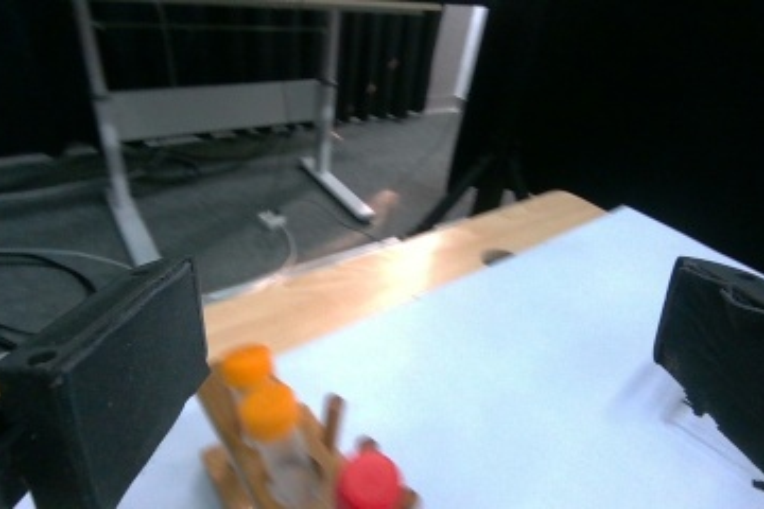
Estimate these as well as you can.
narrower than 3 centimeters, the orange cap at (268, 408)? -> Yep
How far away does the orange cap at (268, 408) sit from the point where this was shot? (in centimeters) -> ~16.4 centimeters
